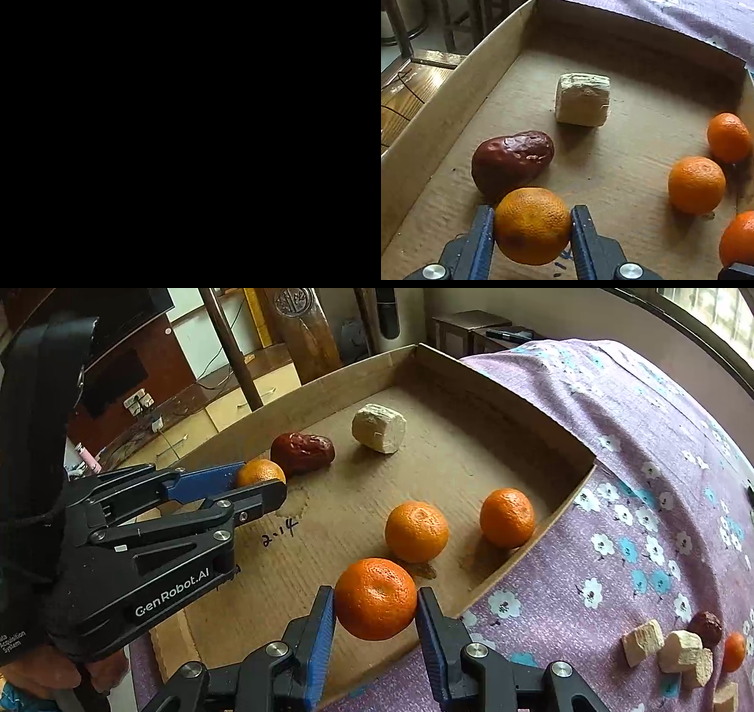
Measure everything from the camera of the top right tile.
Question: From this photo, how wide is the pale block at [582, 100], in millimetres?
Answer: 33 millimetres

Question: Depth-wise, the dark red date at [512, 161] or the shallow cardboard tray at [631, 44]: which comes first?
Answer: The dark red date

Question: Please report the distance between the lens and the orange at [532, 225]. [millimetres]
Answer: 109 millimetres

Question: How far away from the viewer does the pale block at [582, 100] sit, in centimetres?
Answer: 17.3 centimetres

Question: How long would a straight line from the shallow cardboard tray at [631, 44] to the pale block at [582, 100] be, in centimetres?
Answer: 11.1 centimetres

